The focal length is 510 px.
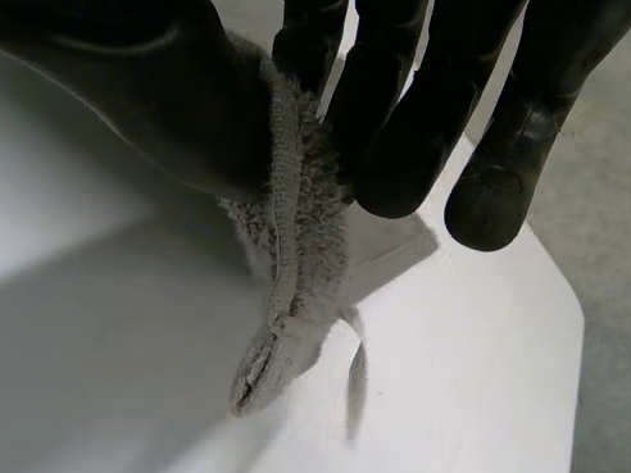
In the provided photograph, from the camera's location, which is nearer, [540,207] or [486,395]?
[486,395]

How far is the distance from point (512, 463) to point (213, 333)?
0.905 feet

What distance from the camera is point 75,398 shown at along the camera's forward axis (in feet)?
0.67

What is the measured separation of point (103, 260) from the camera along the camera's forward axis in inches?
9.57

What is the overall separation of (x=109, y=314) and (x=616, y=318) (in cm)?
69.8

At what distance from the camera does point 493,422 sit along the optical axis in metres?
0.40

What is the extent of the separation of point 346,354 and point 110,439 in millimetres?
150

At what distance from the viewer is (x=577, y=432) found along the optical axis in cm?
78.7

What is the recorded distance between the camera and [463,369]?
1.314 ft

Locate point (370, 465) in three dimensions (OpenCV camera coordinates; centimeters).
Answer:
(3.1, 13.1, 28.2)

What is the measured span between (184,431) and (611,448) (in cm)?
78.7

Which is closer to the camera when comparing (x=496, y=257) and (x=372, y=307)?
(x=372, y=307)

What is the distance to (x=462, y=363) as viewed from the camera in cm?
40.3

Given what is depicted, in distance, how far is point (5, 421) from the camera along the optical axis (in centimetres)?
18.5

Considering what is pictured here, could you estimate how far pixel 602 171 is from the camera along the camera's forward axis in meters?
0.64

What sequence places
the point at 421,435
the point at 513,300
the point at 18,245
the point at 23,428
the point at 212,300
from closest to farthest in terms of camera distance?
the point at 23,428
the point at 18,245
the point at 212,300
the point at 421,435
the point at 513,300

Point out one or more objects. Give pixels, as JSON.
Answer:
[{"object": "bunched towel", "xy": [291, 269]}]

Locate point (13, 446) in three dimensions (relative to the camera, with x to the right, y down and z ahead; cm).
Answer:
(-11.1, 7.7, 18.3)
